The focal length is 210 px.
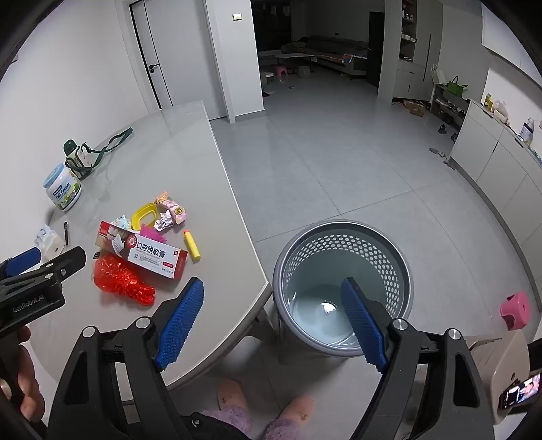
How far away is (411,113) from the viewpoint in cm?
233.5

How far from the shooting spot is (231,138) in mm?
2001

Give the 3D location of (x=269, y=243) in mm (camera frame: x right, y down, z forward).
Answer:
(-14, 72, 1230)

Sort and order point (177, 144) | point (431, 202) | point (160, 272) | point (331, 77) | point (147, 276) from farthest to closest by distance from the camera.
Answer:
1. point (331, 77)
2. point (431, 202)
3. point (177, 144)
4. point (147, 276)
5. point (160, 272)

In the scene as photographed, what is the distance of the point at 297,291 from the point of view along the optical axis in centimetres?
54.4

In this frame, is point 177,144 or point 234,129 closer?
point 177,144

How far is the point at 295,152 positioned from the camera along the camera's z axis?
68.42 inches

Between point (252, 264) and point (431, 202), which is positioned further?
point (431, 202)

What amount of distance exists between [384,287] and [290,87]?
365.4 cm

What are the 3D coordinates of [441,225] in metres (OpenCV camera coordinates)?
(1.255, -0.038, 1.171)

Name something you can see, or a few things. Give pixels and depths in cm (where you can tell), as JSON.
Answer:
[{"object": "grey perforated basket", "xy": [373, 250], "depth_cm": 41.2}, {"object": "box", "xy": [152, 254], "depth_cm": 30.9}, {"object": "pink stool", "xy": [515, 310]}]

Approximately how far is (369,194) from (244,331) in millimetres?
1391

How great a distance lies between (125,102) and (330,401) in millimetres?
2721

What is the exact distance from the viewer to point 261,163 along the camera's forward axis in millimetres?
1677

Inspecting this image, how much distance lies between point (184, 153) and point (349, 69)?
173.51 inches

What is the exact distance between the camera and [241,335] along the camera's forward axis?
0.978 feet

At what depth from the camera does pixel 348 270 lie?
1.617 ft

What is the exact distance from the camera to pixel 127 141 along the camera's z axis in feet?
2.424
